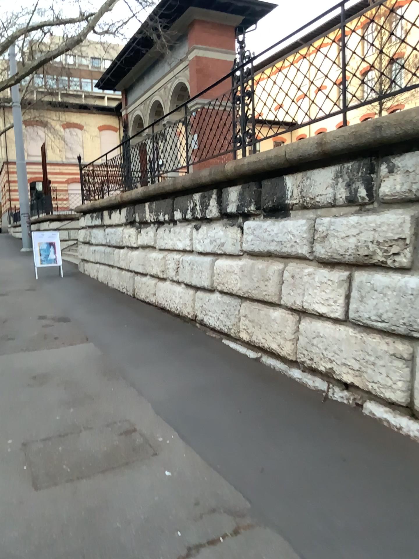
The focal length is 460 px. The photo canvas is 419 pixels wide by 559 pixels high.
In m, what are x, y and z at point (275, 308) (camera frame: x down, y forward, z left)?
(0.33, 4.45, -0.64)

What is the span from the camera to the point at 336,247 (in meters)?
3.69

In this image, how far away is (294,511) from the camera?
2252mm

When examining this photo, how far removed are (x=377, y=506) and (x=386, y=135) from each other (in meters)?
2.27

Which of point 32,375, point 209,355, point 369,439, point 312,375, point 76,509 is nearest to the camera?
point 76,509

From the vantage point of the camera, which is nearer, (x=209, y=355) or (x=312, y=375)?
(x=312, y=375)

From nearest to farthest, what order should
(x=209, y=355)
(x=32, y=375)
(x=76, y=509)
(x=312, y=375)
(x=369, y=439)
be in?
(x=76, y=509), (x=369, y=439), (x=312, y=375), (x=32, y=375), (x=209, y=355)

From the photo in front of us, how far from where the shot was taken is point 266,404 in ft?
11.7

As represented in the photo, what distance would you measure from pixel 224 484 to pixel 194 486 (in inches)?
6.5

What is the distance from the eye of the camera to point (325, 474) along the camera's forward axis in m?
2.58

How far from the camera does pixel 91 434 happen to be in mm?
3129

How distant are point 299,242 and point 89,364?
7.59 feet

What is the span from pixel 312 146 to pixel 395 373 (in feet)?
6.09

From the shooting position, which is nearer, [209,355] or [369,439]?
[369,439]

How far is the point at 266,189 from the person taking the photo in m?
4.57

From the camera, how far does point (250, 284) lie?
481 cm

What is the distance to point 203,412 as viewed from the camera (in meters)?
3.45

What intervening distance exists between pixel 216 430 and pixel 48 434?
1136mm

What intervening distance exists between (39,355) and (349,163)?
3507 millimetres

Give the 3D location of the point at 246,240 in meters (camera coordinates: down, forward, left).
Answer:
(-0.35, 4.86, -0.40)

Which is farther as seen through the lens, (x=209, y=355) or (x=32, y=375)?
(x=209, y=355)

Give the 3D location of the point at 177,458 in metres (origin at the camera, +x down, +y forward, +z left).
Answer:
(1.12, 2.80, 0.19)

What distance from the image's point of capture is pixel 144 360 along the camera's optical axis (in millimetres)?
4652
